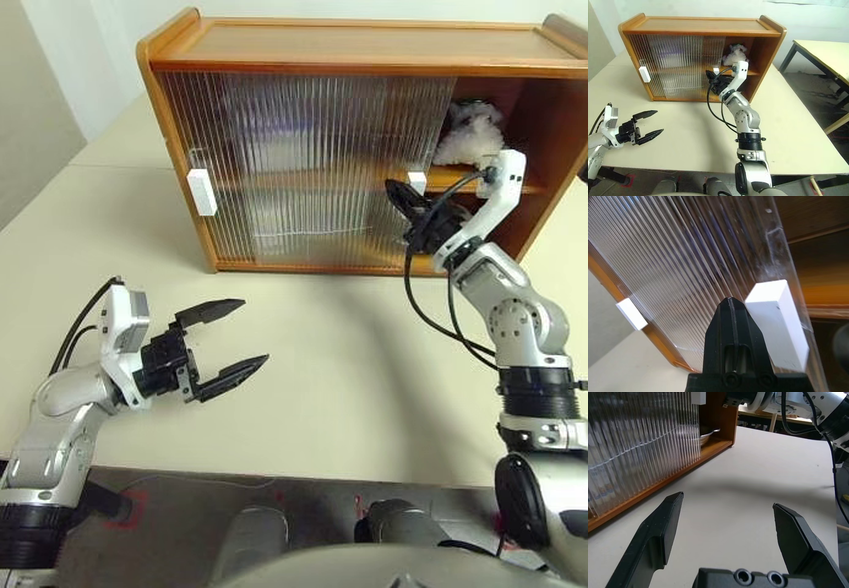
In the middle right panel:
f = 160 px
Find the distance between the white handle at (778, 318) and the camera.
A) 2.0 cm B) 18.6 cm C) 8.8 cm D) 4.1 cm
Answer: C)
Could you tell me how far apart the white handle at (778, 318) and the spot at pixel (777, 352) really are?
A) 0.7 cm B) 5.7 cm C) 1.5 cm D) 2.9 cm
Answer: D)
What is the distance between the camera and the spot at pixel (742, 367)?
A) 3.8 cm B) 7.3 cm C) 14.0 cm D) 26.7 cm
Answer: B)
Tell me if the spot at pixel (706, 342) is nearer to the camera than 10 cm.
A) No B) Yes
Answer: B)
camera distance: the spot at pixel (622, 281) less than the spot at pixel (768, 313)?
A) No B) Yes
Answer: A)
